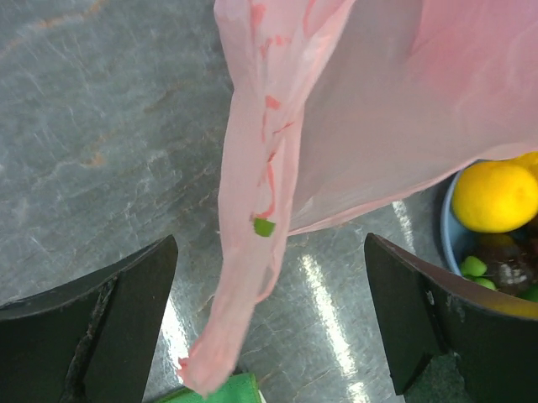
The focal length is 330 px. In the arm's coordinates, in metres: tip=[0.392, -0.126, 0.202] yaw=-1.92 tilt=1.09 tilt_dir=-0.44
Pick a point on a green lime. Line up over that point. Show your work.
Green lime: at (473, 266)
Where the gripper would land: (241, 258)
Offset right in the image: about 0.229 m
Offset up in the image: about -0.009 m
Image right, in the arm's axes = (cos(yaw), sin(yaw)) = (cos(-1.92), sin(-1.92)) = (-0.342, -0.940)
Image up, in the arm's axes = (-sin(yaw), cos(yaw)) = (0.940, -0.342)
Move = offset right * image right + offset up * image up = 0.229 * (-0.342, -0.940) + (-0.009) * (0.940, -0.342) = (-0.087, -0.212) m
Target = tip + move = (0.392, -0.126) + (-0.087, -0.212) = (0.305, -0.338) m
Distance to move = sqrt((-0.087)^2 + (-0.212)^2) = 0.229 m
Lined up already (within 0.02 m)? 0.229 >= 0.02, so no
